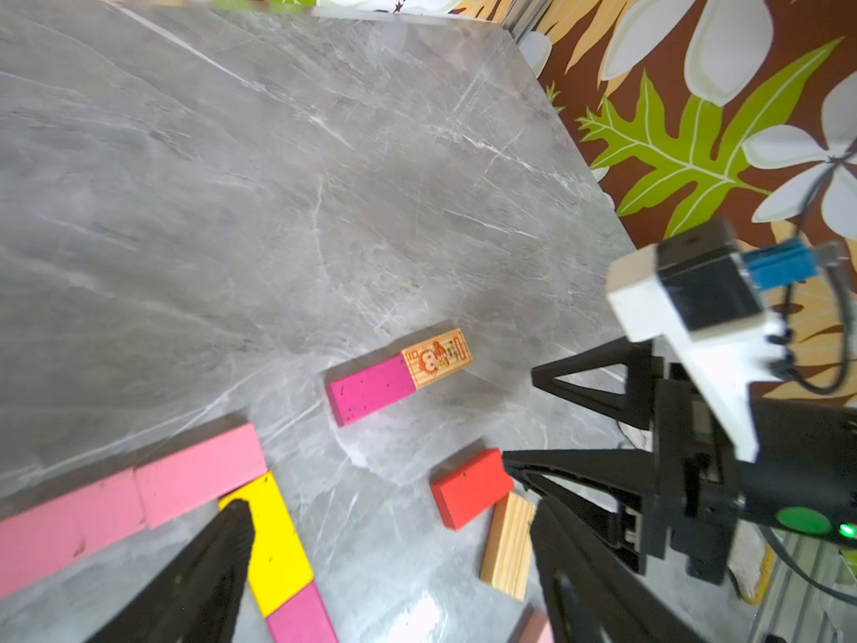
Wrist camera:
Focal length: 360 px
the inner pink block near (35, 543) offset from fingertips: 160 millimeters left / 70 millimeters down / 39 millimeters forward.
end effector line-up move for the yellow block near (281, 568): 60 millimeters left / 115 millimeters down.
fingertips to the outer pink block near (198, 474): 147 millimeters.
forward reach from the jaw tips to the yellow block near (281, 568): 56 millimeters.
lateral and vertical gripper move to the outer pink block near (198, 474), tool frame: 104 millimeters left / 71 millimeters down.
